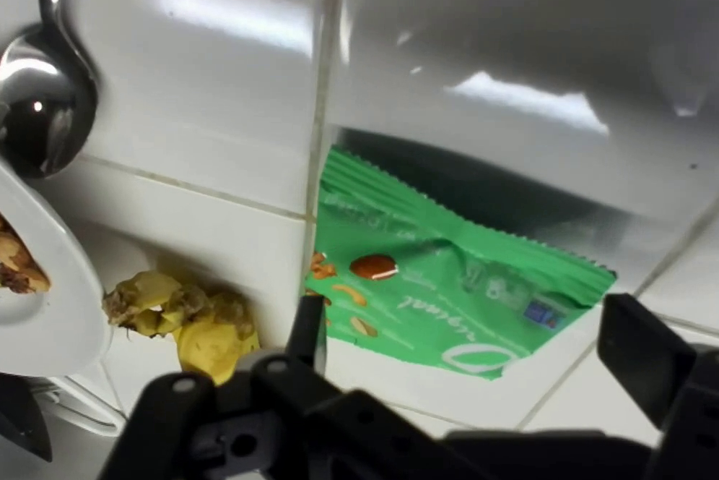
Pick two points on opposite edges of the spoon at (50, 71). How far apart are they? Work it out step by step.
Real size ≈ 5.2 cm
Opposite edges: (29, 176), (62, 13)
Size in pixels = √((62 − 29)² + (176 − 13)²) = 166 px
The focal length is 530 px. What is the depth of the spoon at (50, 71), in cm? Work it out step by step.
Distance = focal length × real size ÷ size in pixels = 530 × 5.2 ÷ 166 = 16.6 cm
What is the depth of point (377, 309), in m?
0.168
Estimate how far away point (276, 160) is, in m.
0.165
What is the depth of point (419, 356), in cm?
17.9
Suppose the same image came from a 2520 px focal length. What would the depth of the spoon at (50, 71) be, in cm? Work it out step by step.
Distance = focal length × real size ÷ size in pixels = 2520 × 5.2 ÷ 166 = 78.9 cm
